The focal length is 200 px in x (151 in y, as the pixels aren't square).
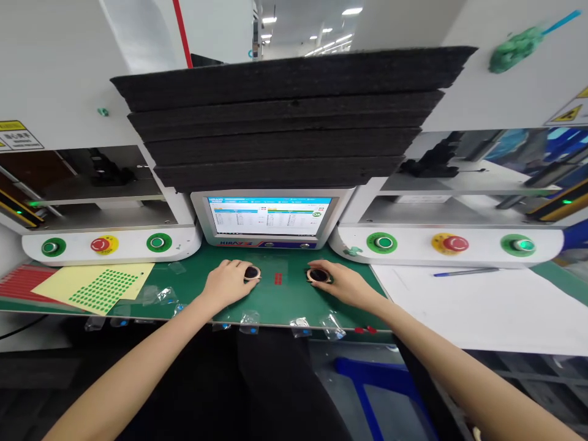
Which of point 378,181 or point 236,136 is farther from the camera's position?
point 378,181

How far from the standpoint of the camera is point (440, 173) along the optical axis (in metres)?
0.526

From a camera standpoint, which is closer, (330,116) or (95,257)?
(330,116)

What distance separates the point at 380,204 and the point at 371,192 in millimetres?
173

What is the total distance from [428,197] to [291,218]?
350mm

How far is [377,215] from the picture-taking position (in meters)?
0.519

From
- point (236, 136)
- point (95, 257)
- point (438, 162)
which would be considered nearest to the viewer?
point (236, 136)

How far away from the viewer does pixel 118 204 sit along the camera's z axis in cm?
40.7

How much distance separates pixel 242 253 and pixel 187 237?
0.143 metres

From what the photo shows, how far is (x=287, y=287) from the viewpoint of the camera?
1.355 feet

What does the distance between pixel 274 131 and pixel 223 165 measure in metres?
0.078

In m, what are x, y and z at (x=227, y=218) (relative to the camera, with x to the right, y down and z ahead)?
(-0.137, -0.005, 0.382)

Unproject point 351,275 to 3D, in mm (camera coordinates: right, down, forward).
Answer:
(93, 128, 385)

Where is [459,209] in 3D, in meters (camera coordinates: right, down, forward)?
(0.354, -0.032, 0.572)

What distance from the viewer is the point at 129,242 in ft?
1.198

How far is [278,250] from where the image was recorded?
48.3 centimetres

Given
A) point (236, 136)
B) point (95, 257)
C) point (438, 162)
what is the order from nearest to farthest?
point (236, 136)
point (95, 257)
point (438, 162)

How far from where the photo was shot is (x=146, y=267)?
1.259 feet

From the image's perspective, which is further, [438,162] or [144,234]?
[438,162]

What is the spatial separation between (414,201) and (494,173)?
176 millimetres

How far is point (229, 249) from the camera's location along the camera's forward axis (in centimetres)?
46.1

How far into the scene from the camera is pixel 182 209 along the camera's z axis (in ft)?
1.167

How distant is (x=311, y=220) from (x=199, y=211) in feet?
0.729
